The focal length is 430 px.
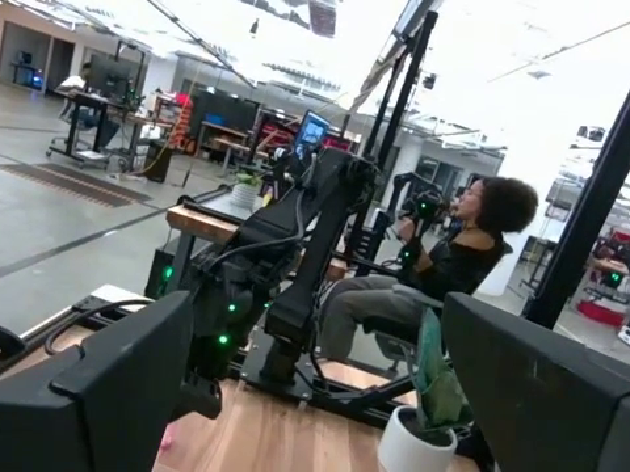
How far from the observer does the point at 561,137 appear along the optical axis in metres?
4.486

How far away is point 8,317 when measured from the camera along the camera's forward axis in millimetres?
1996

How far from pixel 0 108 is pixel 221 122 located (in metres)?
2.916

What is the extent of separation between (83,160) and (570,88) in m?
5.630

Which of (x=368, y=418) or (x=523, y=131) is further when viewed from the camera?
(x=523, y=131)

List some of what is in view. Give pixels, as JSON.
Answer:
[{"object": "person", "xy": [456, 257]}]

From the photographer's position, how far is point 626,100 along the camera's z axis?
0.622 meters

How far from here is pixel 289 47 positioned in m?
4.901

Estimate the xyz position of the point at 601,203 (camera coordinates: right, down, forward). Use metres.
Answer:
(0.411, -0.046, 0.633)

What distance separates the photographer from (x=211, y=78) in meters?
5.134

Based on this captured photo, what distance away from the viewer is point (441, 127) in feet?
16.244

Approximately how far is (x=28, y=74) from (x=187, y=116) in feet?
7.451

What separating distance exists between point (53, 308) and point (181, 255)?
0.971 m

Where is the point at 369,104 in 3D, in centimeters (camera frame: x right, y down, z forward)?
(61.8, -151.7, 494.6)

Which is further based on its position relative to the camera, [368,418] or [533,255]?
[533,255]

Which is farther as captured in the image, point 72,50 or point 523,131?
point 72,50

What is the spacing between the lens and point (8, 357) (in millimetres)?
546

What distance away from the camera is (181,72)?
16.873 feet
